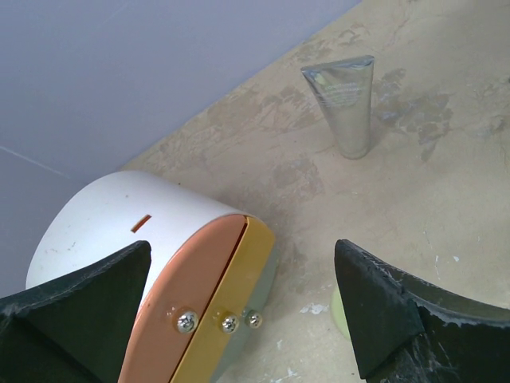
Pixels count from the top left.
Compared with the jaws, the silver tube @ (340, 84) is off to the right.
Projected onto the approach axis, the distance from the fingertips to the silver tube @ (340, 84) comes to 24.2 cm.
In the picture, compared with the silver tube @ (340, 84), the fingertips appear lower.
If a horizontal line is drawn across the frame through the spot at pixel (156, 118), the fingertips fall below it.
